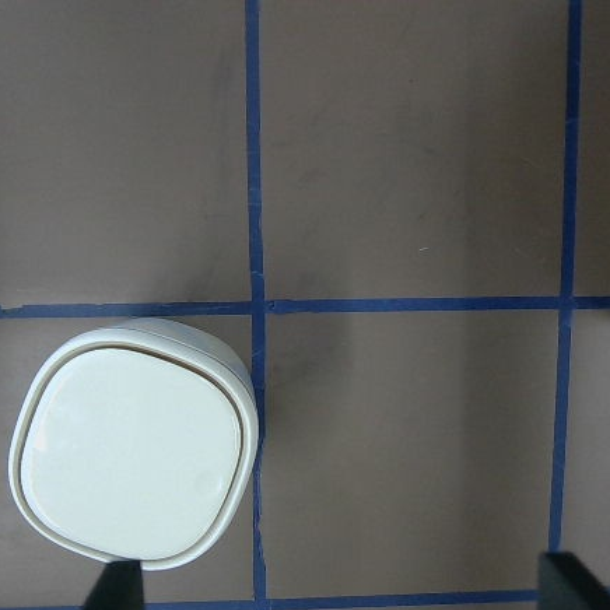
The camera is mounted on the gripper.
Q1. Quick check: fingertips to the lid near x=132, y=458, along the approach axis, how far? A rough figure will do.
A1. 0.20 metres

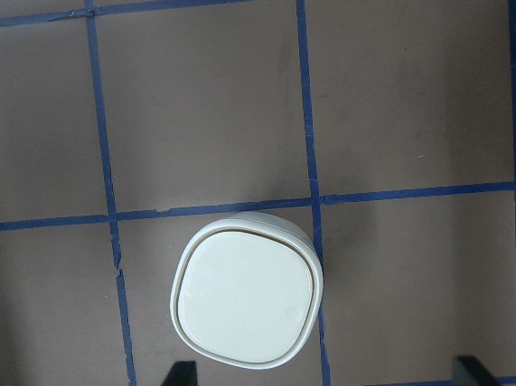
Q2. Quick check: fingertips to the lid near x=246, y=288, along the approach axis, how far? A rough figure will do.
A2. 0.21 metres

